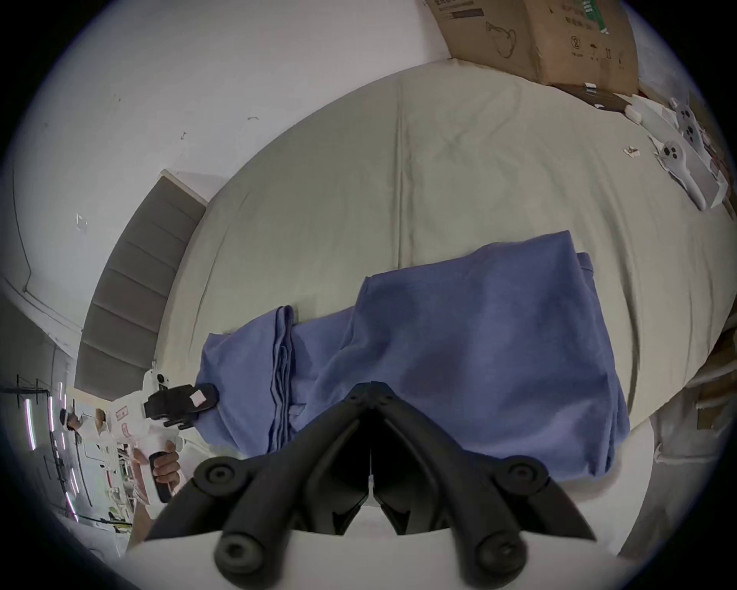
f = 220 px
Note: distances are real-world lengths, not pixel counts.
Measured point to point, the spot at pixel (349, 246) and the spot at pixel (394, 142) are 0.219 metres apart.
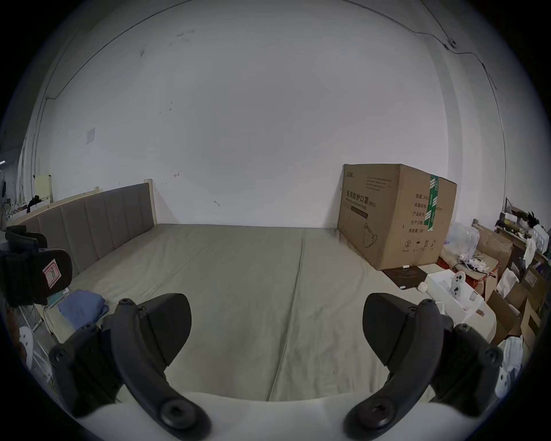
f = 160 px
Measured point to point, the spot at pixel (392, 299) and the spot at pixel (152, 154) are 1.526 metres apart.
